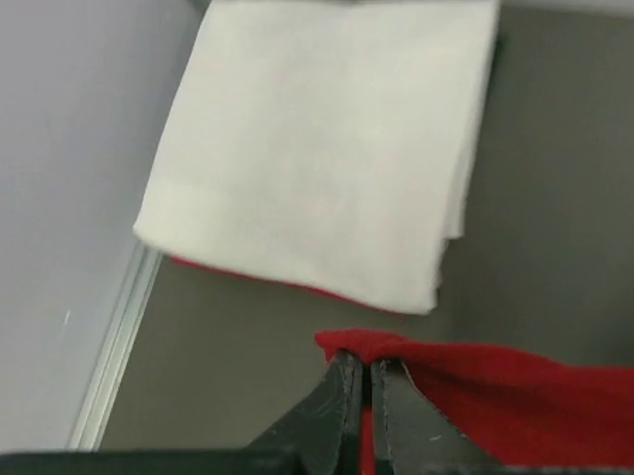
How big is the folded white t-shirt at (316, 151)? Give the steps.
True size ≈ 22.0 cm
Edges: (285, 282), (354, 0)
Size in pixels = sqrt((354 - 285)^2 + (282 - 0)^2) = 290 px
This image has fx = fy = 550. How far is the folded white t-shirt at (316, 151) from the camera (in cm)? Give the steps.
Distance = focal length * true size / size in pixels = 550 * 22.0 / 290 = 41.7 cm
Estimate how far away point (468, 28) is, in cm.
38.6
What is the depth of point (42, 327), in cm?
45.6
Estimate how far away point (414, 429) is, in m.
0.088
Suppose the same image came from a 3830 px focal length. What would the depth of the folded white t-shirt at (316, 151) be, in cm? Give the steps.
Distance = focal length * true size / size in pixels = 3830 * 22.0 / 290 = 290.6 cm
